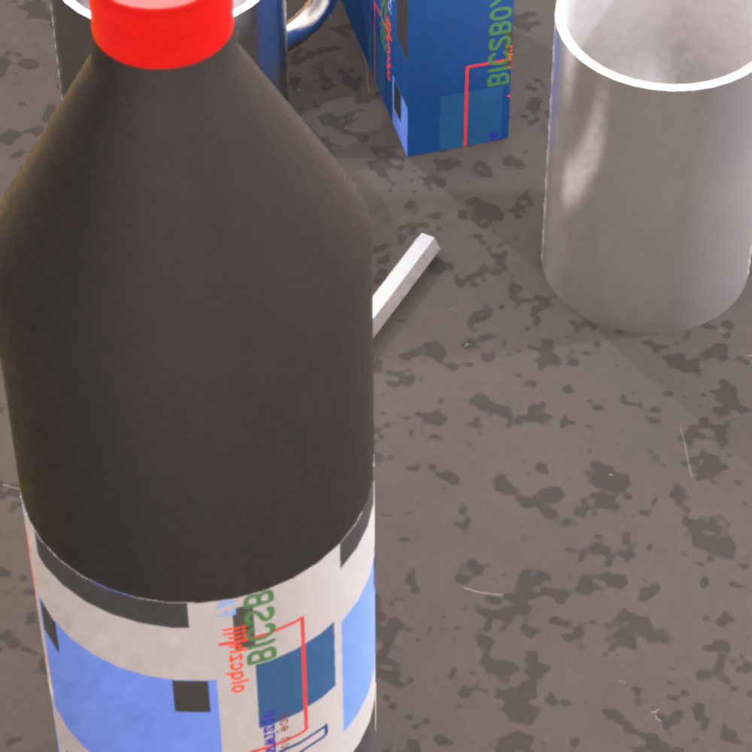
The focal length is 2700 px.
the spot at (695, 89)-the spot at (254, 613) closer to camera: The spot at (254, 613).
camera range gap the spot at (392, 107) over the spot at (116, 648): 32.6 cm.
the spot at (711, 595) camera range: 83.9 cm.
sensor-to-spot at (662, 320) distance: 91.3 cm.
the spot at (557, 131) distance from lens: 88.4 cm.
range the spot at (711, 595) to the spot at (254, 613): 23.4 cm.
